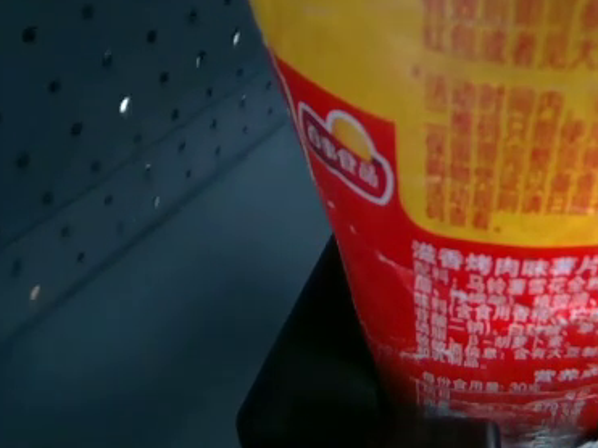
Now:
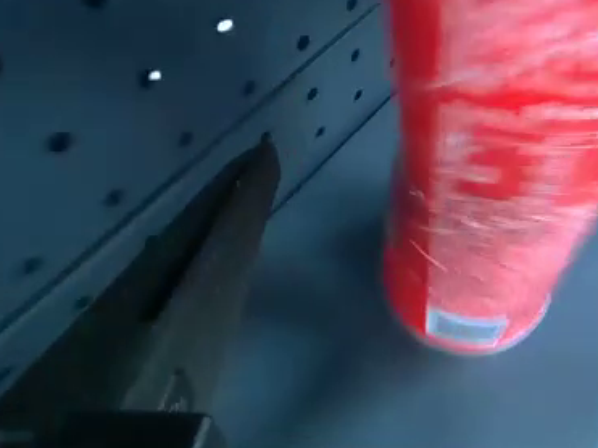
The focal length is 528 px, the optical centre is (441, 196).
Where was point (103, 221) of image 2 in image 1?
[30, 208]
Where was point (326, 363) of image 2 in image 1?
[177, 315]
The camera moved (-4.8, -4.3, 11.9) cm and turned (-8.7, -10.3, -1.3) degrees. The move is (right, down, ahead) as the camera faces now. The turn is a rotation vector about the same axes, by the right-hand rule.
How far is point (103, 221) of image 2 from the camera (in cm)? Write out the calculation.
Same point in image 1: (30, 208)
Lens distortion: small
Without the rotation = (30, 208) rotated by (8.7, 10.3, 1.3) degrees = (163, 123)
Parallax in y = 123 - 221 = -98 px
Pixels from centre = 123 - 196 = -73 px
Depth = (focal length * move down - pixels from centre * move ahead) / parallax = (528 * (-4.3) - (-73) * 11.9) / (-98) = (-2270.4 - (-868.7)) / (-98) = -1401.7 / (-98) = 14.3 cm
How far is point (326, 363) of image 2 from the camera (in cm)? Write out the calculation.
Same point in image 1: (177, 315)
Lens distortion: small
Without the rotation = (177, 315) rotated by (8.7, 10.3, 1.3) degrees = (290, 223)
Parallax in y = 223 - 363 = -140 px
Pixels from centre = 223 - 196 = 27 px
Depth = (focal length * move down - pixels from centre * move ahead) / parallax = (528 * (-4.3) - 27 * 11.9) / (-140) = (-2270.4 - 321.3) / (-140) = -2591.7 / (-140) = 18.5 cm
